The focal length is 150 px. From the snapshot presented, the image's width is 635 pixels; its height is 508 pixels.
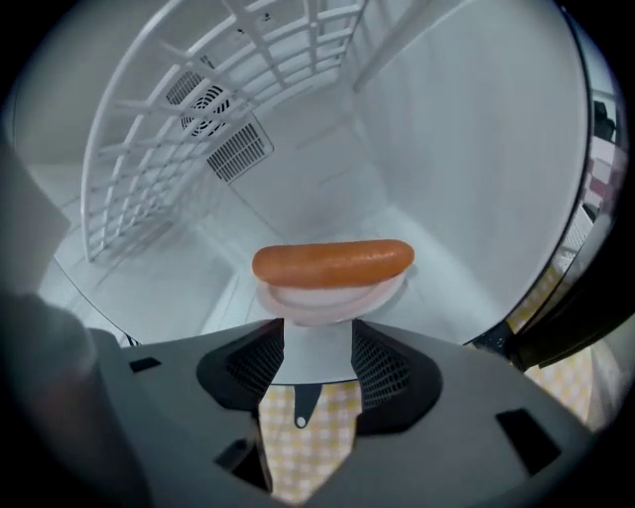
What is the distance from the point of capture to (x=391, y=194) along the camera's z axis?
18.6cm

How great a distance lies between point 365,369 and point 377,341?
0.027m

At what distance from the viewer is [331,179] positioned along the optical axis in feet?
0.623

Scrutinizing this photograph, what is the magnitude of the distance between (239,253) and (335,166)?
0.215m

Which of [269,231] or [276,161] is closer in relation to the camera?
[276,161]

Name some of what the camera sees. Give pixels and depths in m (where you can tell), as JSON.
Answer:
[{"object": "white plate", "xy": [319, 302]}, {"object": "orange sausage", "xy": [333, 261], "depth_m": 0.132}]

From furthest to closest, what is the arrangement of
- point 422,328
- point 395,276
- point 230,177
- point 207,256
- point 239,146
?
point 207,256 → point 230,177 → point 239,146 → point 395,276 → point 422,328

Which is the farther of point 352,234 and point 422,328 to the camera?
point 352,234

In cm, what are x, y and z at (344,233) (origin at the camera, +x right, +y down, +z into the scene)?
(3.9, -2.6, 22.3)

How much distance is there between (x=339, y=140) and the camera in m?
0.161

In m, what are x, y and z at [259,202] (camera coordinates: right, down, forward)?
(-0.086, -0.070, 0.205)

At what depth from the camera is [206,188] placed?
0.602ft

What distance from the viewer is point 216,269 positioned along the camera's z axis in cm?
23.8

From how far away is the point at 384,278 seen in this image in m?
0.127

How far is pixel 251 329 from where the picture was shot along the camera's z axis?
0.233 ft

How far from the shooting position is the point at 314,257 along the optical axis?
0.453 ft

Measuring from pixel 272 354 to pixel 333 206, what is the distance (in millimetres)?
192

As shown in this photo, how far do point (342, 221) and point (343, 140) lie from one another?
0.371ft
